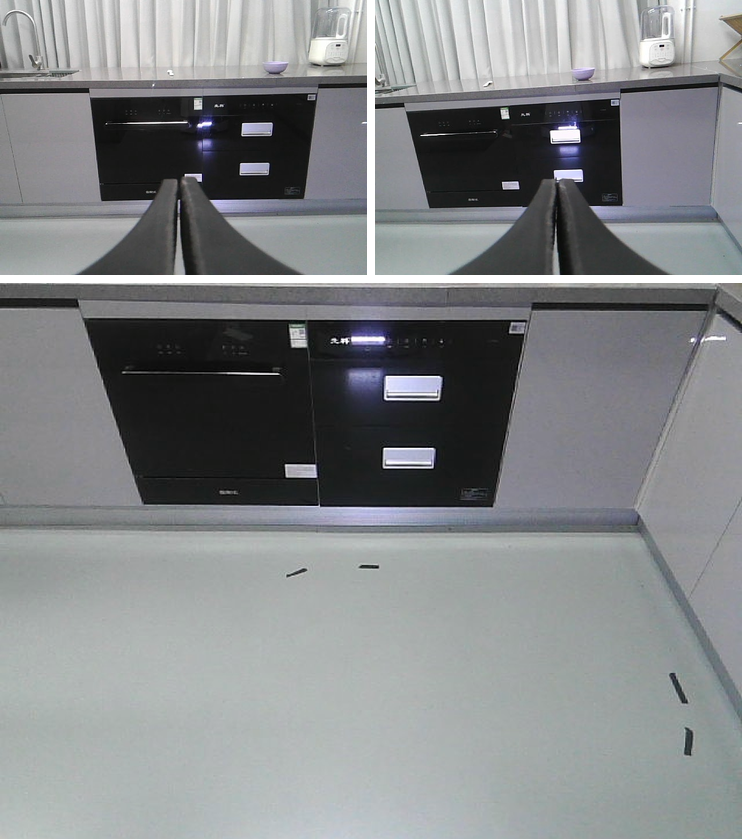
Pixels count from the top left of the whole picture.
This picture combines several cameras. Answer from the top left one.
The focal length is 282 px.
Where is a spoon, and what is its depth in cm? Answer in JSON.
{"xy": [169, 72], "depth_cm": 164.8}
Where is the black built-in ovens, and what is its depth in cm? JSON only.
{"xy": [200, 143], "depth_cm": 154.8}
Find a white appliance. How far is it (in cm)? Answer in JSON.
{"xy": [329, 37], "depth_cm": 182.4}
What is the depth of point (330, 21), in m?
1.839
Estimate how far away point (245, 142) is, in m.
1.546
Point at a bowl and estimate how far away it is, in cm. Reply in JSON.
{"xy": [275, 67], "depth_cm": 149.7}
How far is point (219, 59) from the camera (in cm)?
202.5
